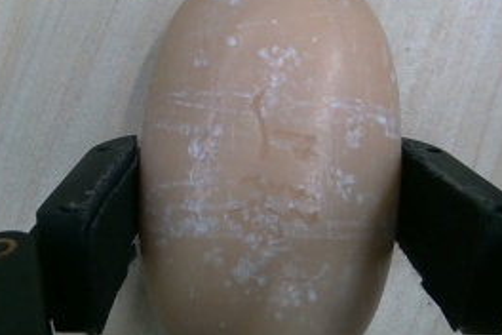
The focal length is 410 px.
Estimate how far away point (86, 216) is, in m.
0.065
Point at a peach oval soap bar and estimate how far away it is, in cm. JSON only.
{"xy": [269, 158], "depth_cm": 7.2}
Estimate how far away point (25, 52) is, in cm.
11.1
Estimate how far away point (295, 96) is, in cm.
7.2
